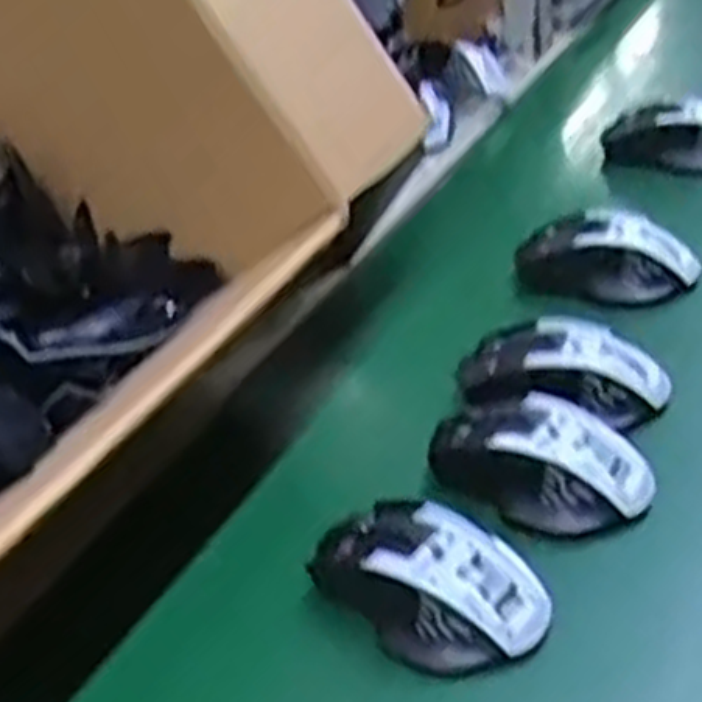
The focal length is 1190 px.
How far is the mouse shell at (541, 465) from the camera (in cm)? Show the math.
Edges: (455, 413), (641, 518)
Real span ≈ 11.1 cm
Span in pixels = sqrt((641 - 455)^2 + (518 - 413)^2) = 214 px
Distance = focal length * real span / span in pixels = 1190 * 11.1 / 214 = 61.7 cm
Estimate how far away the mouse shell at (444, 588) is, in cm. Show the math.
Edges: (354, 514), (513, 662)
Real span ≈ 10.1 cm
Span in pixels = sqrt((513 - 354)^2 + (662 - 514)^2) = 217 px
Distance = focal length * real span / span in pixels = 1190 * 10.1 / 217 = 55.4 cm
